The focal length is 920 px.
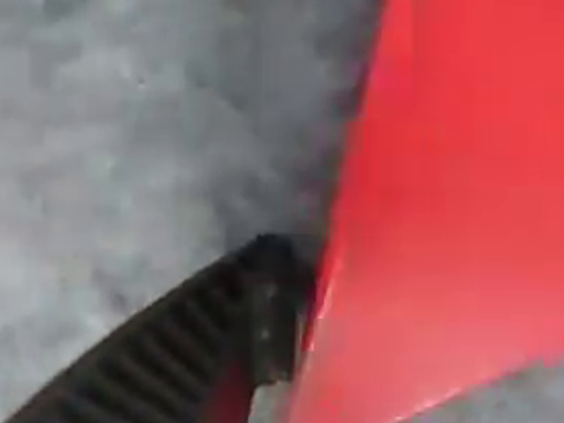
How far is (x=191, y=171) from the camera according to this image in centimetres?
11.3

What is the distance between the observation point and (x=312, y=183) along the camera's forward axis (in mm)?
111

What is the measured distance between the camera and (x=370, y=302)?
114mm

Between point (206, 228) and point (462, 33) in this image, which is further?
point (206, 228)

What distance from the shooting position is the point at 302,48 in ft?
0.337

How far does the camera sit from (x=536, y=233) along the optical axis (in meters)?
0.107

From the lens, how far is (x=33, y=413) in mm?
94

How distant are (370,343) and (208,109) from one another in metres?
0.036

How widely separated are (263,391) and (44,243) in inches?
1.35

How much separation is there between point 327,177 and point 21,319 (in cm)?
4.6

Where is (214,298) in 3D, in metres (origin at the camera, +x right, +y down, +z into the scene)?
(-0.008, 0.010, 0.109)

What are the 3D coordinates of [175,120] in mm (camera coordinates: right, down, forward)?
(-12, -11, 109)

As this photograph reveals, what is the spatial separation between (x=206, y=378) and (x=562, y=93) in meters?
0.049

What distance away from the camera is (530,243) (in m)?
0.108

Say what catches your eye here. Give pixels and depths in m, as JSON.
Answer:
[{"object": "red triangle", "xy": [511, 124], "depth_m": 0.101}]

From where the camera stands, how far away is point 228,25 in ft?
0.337
